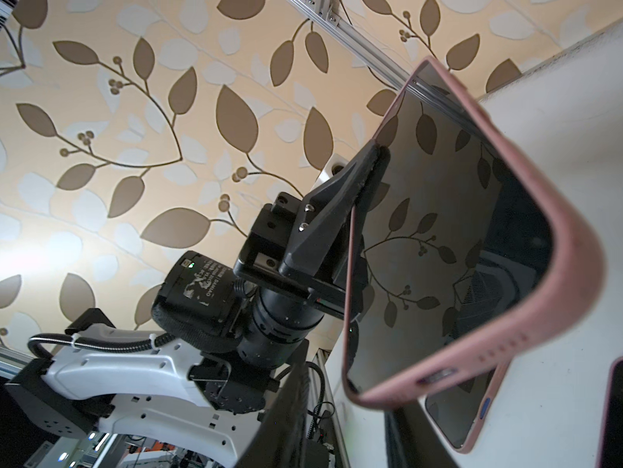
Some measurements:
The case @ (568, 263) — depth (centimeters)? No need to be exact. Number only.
3

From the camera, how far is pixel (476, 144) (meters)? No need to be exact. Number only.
0.06

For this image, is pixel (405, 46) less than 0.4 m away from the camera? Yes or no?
no

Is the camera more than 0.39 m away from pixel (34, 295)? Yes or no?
yes

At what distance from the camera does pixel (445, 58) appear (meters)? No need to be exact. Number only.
0.56

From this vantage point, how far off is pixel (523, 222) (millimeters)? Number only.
43

